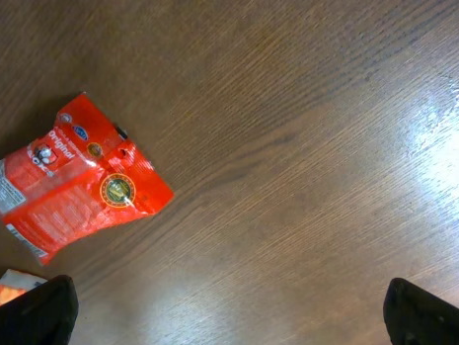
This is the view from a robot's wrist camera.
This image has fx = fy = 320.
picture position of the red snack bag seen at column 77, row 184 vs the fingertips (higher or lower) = higher
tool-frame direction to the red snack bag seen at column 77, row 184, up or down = down
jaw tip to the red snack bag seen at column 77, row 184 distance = 20 centimeters
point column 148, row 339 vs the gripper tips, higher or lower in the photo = lower
